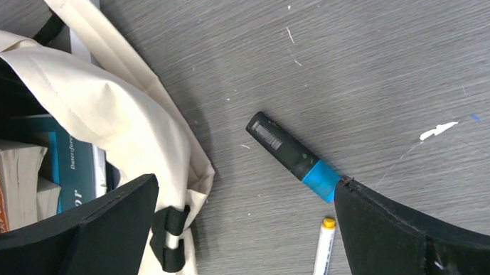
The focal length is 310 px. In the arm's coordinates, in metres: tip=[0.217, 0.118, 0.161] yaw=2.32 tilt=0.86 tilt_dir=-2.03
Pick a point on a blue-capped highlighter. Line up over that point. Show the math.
Blue-capped highlighter: at (298, 159)
Going straight down, the gripper lands at: (303, 154)
Offset right in the image ≈ -0.005 m
Offset up in the image ≈ -0.005 m
Image right, in the arm's axes = (cos(yaw), sin(yaw)) = (cos(2.32), sin(2.32)) = (-0.681, 0.732)
Image up, in the arm's axes = (-sin(yaw), cos(yaw)) = (-0.732, -0.681)
Move = offset right × image right + offset up × image up = -0.005 × (-0.681, 0.732) + (-0.005) × (-0.732, -0.681) = (0.007, 0.000) m
Goal = tip + move = (0.217, 0.118) + (0.007, 0.000) = (0.224, 0.118) m
Length of the move = √(0.007² + 0.000²) = 0.007 m
Lined up already (within 0.02 m)? 0.007 < 0.02, so yes
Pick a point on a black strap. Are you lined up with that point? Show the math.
Black strap: at (168, 217)
Going straight down, the gripper lands at: (303, 154)
Offset right in the image ≈ -0.115 m
Offset up in the image ≈ -0.059 m
Image right, in the arm's axes = (cos(yaw), sin(yaw)) = (cos(2.32), sin(2.32)) = (-0.681, 0.732)
Image up, in the arm's axes = (-sin(yaw), cos(yaw)) = (-0.732, -0.681)
Move = offset right × image right + offset up × image up = -0.115 × (-0.681, 0.732) + (-0.059) × (-0.732, -0.681) = (0.122, -0.044) m
Goal = tip + move = (0.217, 0.118) + (0.122, -0.044) = (0.339, 0.074) m
Length of the move = √(0.122² + (-0.044)²) = 0.130 m
Lined up (within 0.02 m)? 0.130 ≥ 0.02, so no
